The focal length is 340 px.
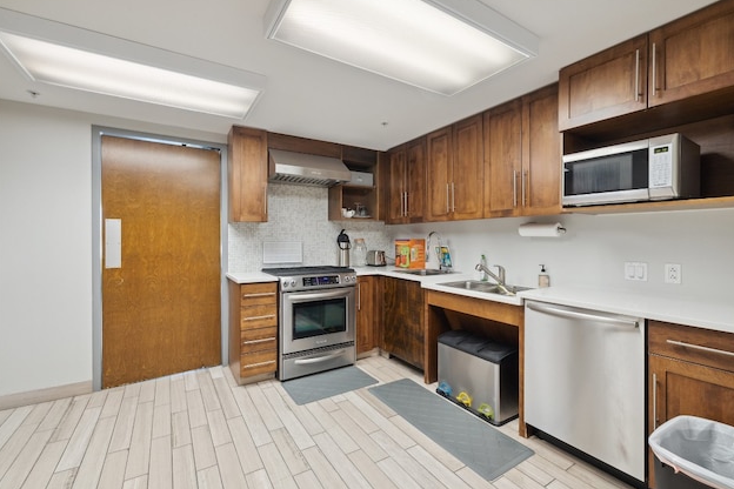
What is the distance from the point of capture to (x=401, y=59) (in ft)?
5.90

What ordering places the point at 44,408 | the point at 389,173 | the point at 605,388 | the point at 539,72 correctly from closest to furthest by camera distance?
the point at 605,388 → the point at 539,72 → the point at 44,408 → the point at 389,173

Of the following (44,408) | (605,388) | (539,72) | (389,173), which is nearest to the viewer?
(605,388)

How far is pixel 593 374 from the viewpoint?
5.88 feet

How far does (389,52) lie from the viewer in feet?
5.66

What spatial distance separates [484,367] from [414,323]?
0.83 metres

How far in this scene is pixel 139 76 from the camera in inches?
81.7

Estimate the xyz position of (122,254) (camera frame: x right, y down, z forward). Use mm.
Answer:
(-2153, 87, 2997)

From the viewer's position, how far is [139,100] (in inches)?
95.1

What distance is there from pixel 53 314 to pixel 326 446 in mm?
2454

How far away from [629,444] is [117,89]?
142 inches

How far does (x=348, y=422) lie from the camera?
2362mm

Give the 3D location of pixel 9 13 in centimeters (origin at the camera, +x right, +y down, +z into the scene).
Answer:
(-163, -106, 155)

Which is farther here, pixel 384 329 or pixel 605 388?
pixel 384 329

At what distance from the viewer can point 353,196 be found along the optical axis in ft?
13.8

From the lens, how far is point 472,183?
289cm

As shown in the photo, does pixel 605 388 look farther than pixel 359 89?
No

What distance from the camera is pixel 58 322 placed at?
275 centimetres

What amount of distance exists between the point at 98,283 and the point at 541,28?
3669 mm

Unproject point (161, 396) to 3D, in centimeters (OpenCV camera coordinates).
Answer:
(-169, 125, 280)

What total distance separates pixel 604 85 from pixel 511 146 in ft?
2.37

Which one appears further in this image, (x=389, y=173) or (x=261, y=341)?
(x=389, y=173)

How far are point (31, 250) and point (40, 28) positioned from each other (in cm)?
183
